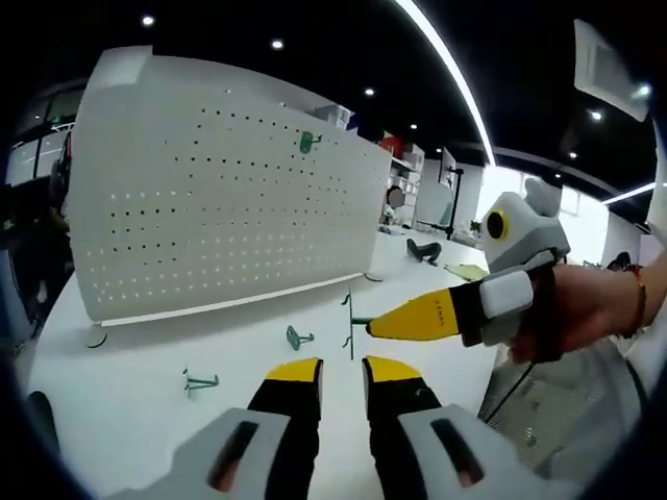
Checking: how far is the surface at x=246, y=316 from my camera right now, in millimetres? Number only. 356
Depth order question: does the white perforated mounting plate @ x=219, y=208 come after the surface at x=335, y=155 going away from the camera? Nope.
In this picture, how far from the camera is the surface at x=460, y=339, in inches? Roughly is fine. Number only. 15
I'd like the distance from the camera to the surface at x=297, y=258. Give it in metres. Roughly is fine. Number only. 0.46
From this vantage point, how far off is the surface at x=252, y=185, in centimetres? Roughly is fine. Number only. 34
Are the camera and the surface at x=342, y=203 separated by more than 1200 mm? Nope.
